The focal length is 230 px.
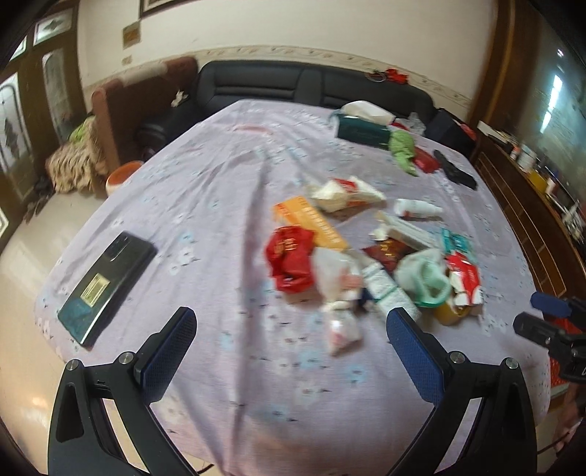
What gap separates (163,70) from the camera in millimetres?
1033

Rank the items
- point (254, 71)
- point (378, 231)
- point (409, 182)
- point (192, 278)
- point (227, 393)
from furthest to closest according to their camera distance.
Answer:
point (254, 71) > point (409, 182) > point (378, 231) > point (192, 278) > point (227, 393)

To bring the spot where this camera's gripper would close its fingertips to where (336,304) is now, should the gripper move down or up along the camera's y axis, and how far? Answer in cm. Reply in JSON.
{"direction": "down", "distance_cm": 2.1}

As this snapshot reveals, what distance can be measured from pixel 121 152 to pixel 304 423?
5.471ft

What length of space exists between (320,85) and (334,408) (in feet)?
5.24

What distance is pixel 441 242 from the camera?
1.004 feet

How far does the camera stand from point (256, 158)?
0.40 m

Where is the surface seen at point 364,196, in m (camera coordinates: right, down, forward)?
(0.104, -0.067, 0.308)

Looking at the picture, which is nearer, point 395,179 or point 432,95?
point 395,179

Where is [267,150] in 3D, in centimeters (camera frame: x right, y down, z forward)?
(-4.9, -18.6, 42.3)

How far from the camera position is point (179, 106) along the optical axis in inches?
50.88

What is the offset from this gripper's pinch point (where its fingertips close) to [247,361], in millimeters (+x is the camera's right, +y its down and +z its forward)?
(-39, 71, 48)

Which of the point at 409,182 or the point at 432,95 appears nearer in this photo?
the point at 409,182

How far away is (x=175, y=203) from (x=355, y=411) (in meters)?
0.35

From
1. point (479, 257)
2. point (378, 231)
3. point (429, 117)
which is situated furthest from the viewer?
point (429, 117)

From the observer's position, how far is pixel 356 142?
19.29 inches

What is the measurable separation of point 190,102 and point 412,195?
1709mm

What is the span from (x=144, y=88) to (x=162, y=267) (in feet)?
4.99

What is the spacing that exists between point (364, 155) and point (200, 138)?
37.6 centimetres

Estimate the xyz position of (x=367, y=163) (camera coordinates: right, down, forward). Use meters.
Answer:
(0.161, -0.169, 0.436)

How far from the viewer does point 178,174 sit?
35.3 cm

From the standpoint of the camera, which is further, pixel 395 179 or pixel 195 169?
pixel 395 179

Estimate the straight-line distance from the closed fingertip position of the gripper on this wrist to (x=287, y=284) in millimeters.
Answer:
76

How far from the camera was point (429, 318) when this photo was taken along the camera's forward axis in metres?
0.22

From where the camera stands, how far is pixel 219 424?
0.435 feet

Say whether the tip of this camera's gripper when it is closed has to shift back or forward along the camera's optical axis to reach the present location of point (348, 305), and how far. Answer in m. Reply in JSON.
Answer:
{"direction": "forward", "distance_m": 0.070}

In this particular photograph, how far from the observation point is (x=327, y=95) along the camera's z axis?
1241 mm
